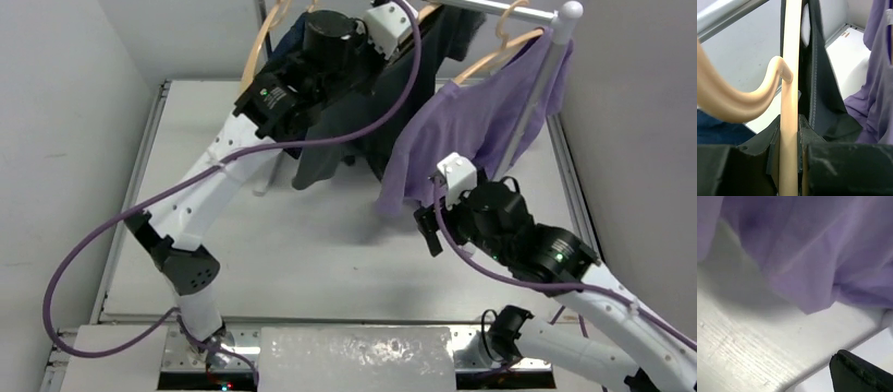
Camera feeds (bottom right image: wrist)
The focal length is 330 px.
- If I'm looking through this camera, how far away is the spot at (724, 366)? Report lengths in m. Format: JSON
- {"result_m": 0.371}
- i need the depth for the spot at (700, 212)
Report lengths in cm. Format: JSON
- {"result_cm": 19.5}
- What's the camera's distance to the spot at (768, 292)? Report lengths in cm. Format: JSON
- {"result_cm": 40.7}
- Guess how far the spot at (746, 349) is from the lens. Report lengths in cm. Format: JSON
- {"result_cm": 38.4}
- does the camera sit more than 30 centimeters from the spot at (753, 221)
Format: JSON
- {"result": false}
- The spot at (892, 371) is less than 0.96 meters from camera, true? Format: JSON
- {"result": true}
